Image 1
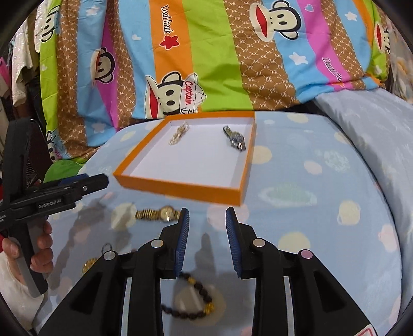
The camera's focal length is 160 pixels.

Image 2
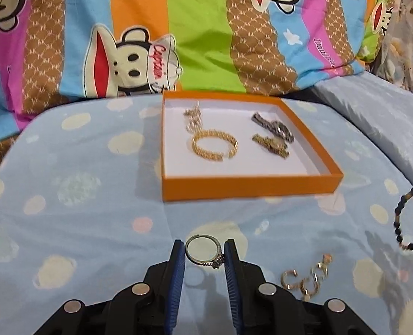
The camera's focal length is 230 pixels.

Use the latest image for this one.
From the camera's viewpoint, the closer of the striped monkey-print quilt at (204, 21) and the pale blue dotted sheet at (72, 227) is the pale blue dotted sheet.
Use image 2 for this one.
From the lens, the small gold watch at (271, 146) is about 12.1 inches away.
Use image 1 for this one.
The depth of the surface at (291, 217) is 6.2 inches.
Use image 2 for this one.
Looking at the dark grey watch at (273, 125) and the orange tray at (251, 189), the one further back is the dark grey watch.
